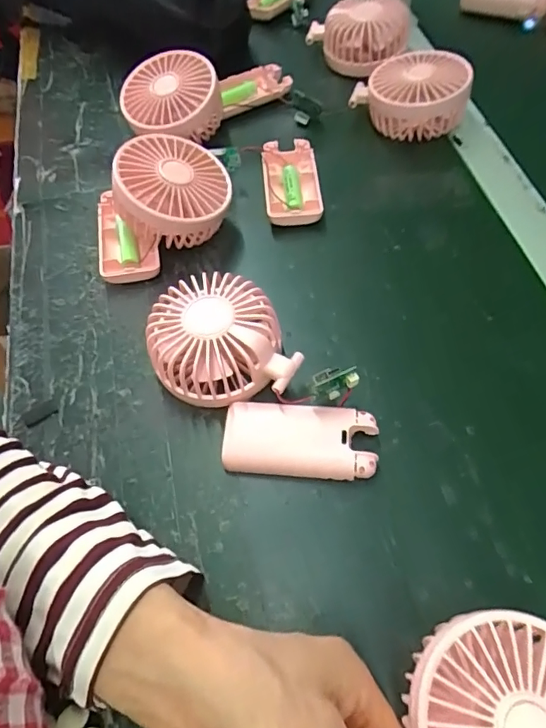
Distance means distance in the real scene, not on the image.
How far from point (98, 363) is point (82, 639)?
19.5 cm

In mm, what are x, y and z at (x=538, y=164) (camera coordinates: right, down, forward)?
(377, -283, 703)

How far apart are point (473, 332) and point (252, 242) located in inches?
7.34

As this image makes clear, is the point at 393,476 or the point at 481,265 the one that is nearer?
the point at 393,476

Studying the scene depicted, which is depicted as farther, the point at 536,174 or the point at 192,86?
the point at 536,174

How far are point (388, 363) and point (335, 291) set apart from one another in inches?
2.77

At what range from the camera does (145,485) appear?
0.310m

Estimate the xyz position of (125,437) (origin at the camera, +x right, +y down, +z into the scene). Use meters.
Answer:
(-0.097, 0.049, 0.326)

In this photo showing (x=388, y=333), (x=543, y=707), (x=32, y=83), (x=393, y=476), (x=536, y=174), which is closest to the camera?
(x=543, y=707)

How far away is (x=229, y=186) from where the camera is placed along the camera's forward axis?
0.391 metres

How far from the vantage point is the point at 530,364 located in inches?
13.14

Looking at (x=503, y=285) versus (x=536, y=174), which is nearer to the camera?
(x=503, y=285)

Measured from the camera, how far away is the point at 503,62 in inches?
24.04

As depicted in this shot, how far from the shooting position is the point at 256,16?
57.8 centimetres

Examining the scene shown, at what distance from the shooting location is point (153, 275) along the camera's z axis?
1.264ft

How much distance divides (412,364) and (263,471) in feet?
0.417

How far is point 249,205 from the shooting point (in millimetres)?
425

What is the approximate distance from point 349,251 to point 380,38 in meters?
0.264

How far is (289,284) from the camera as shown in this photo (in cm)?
38.0

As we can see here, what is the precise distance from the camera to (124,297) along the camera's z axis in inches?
15.24

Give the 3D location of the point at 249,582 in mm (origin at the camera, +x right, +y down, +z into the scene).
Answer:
(-13, 124, 281)

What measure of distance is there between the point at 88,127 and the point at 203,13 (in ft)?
0.547

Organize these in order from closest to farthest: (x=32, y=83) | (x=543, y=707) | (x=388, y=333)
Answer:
(x=543, y=707) → (x=388, y=333) → (x=32, y=83)
